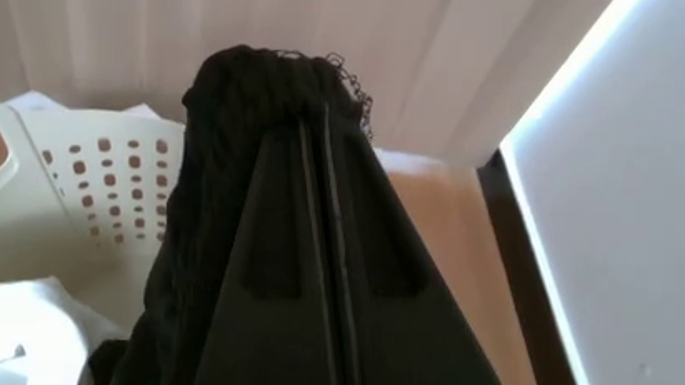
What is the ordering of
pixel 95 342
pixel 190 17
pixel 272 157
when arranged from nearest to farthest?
pixel 272 157, pixel 95 342, pixel 190 17

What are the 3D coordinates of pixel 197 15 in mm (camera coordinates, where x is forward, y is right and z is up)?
(786, -219, 268)

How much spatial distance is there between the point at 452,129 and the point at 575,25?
0.28m

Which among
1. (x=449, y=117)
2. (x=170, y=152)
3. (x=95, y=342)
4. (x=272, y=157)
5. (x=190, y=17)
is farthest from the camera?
(x=449, y=117)

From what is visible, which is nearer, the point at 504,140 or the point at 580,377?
the point at 580,377

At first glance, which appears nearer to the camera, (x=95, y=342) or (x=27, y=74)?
(x=95, y=342)

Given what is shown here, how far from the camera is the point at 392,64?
914 millimetres

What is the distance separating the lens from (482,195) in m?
1.14

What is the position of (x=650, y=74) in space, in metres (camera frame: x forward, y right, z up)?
(0.763, 0.408, 0.159)

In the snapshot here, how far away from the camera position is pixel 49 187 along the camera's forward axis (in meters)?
0.62

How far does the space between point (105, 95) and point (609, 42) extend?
2.701 ft

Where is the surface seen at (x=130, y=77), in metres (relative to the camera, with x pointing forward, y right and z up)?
(0.905, -0.372, 0.202)

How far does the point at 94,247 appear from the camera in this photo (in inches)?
29.76

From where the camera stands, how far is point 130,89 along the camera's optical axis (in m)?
0.93

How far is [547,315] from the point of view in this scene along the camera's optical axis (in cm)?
92.7

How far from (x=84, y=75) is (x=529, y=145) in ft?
2.61

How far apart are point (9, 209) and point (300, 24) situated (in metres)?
0.49

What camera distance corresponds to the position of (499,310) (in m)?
0.99

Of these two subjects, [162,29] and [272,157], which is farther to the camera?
[162,29]

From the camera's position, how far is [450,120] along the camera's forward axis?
1.03m

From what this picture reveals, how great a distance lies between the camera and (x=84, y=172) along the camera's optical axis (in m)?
0.65

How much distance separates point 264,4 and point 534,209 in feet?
1.89

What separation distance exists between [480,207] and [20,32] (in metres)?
0.90
